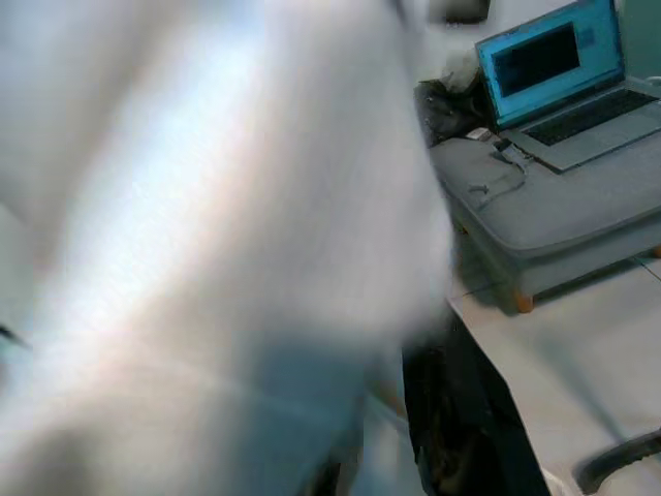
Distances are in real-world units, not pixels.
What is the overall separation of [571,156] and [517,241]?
8.96 inches

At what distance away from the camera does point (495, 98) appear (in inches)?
37.74

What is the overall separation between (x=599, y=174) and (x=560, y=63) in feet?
0.97

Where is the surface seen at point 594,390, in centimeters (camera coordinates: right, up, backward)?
(55.5, -30.9, -87.8)

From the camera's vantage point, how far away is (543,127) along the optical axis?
951 mm

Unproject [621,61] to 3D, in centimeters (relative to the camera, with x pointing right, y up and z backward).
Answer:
(66.2, 41.5, -95.2)

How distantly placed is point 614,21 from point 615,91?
0.15 m

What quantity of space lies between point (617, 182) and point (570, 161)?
92 mm

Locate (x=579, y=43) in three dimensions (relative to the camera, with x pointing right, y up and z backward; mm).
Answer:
(555, 444, -929)

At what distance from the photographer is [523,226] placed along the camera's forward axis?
809mm

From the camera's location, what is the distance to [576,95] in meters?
0.97

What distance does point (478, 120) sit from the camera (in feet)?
3.32

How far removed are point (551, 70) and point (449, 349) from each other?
107.7 centimetres

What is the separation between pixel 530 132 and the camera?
951mm

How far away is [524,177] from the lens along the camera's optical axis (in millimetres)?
870

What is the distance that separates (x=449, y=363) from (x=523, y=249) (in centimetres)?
80.3

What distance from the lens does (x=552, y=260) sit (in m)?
0.79

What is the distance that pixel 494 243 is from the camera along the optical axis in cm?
84.1
